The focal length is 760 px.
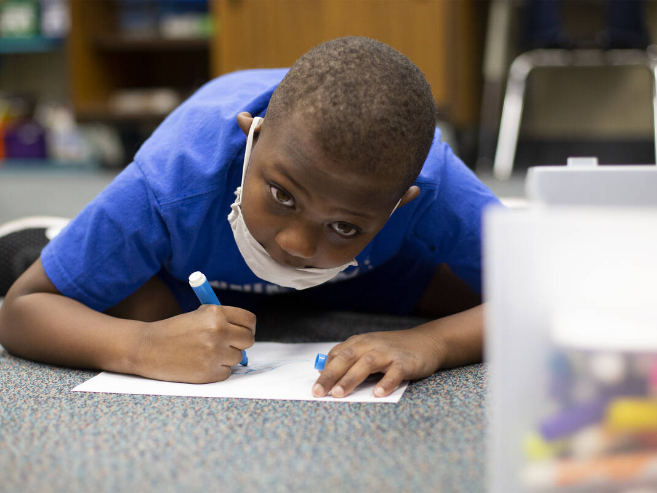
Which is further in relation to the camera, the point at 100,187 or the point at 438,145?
the point at 100,187

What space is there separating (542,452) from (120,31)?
115 inches

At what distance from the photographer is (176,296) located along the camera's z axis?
33.0 inches

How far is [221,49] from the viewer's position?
2.59m

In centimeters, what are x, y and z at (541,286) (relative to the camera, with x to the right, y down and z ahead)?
(10, 2, 37)

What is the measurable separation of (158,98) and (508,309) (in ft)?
8.68

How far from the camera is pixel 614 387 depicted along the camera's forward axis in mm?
382

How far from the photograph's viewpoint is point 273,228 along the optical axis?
619mm

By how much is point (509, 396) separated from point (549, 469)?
41 mm

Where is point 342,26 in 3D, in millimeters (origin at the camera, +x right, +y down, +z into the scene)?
(45, -704, 2424)

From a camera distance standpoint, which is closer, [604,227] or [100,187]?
[604,227]

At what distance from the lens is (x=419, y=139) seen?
597mm

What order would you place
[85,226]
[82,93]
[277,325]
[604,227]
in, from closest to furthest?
[604,227], [85,226], [277,325], [82,93]

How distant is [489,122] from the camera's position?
2.63 metres

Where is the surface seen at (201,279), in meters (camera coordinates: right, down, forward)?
(-0.11, 0.03, 0.67)

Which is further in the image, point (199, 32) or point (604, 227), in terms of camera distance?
point (199, 32)

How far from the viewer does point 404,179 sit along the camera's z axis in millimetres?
602

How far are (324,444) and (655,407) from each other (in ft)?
0.77

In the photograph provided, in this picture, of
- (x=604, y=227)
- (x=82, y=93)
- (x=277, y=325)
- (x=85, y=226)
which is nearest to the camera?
(x=604, y=227)

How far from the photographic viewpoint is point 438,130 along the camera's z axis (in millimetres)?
841

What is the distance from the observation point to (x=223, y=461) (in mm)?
508

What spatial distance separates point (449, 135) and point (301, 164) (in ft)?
6.86

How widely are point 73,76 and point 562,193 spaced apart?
2.55 metres
